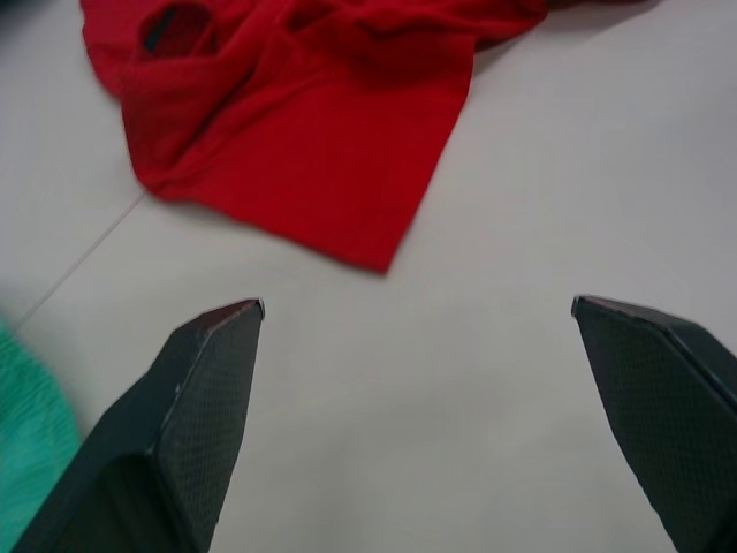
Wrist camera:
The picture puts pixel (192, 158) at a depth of 25.2 centimetres.
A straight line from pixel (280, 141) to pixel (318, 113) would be 2.5 centimetres long.
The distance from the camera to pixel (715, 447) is 5.9 centimetres.
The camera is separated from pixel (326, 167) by 21.8 centimetres.
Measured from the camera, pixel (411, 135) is 21.4 centimetres away.
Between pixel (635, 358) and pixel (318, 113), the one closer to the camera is pixel (635, 358).
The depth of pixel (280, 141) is 23.8 centimetres.
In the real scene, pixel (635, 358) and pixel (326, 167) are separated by 16.9 centimetres, point to point.
